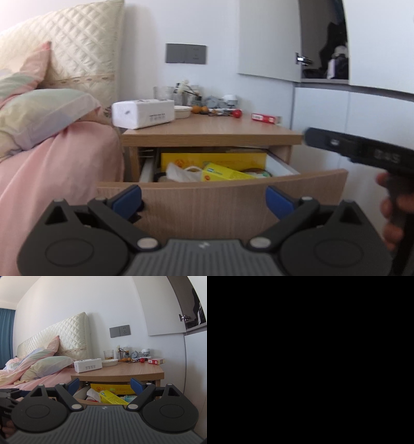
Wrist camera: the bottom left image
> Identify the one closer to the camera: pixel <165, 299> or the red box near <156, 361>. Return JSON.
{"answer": "red box near <156, 361>"}
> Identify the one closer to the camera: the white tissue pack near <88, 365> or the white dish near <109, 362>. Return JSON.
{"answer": "white tissue pack"}
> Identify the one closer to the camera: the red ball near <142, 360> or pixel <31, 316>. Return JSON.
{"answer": "red ball near <142, 360>"}
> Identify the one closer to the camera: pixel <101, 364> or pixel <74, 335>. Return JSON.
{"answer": "pixel <101, 364>"}
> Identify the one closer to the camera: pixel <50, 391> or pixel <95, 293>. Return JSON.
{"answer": "pixel <50, 391>"}
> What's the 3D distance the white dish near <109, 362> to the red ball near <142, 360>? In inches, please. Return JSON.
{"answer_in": 7.3}
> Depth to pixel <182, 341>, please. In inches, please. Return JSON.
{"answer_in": 23.0}
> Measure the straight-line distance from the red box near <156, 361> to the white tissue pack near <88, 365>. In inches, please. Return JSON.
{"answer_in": 13.1}
